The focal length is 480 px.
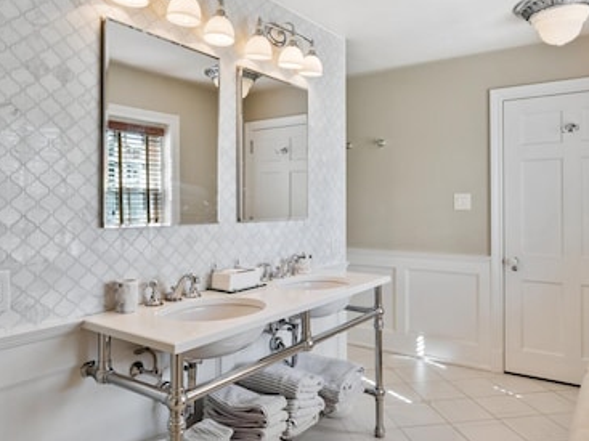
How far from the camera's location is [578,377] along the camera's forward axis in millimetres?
3324

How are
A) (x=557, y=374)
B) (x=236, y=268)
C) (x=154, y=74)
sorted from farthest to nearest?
1. (x=557, y=374)
2. (x=236, y=268)
3. (x=154, y=74)

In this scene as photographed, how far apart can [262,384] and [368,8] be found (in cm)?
214

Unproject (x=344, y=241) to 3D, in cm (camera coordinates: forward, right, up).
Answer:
(323, 33, -13)

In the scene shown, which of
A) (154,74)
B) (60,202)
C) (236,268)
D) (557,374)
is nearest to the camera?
(60,202)

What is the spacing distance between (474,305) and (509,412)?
2.89 feet

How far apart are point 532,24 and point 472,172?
3.88ft

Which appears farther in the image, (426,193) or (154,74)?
(426,193)

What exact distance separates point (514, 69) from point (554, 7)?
915 mm

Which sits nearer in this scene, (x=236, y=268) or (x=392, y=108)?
(x=236, y=268)

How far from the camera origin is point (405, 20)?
290 cm

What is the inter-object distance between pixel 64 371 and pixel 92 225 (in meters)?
0.51

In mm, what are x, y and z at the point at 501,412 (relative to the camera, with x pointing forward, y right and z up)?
(2971, 1254, -1159)

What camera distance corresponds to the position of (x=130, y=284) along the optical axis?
182cm

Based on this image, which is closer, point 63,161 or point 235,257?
point 63,161

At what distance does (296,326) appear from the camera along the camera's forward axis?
260 centimetres

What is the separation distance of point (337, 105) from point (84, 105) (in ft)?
6.01

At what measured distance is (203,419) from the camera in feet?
7.42

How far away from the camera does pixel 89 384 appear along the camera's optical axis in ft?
5.81

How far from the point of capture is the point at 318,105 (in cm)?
301

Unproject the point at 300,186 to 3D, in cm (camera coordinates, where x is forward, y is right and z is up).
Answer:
(287, 4, 21)

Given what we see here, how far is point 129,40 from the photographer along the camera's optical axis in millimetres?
1858

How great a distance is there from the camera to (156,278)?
202 centimetres
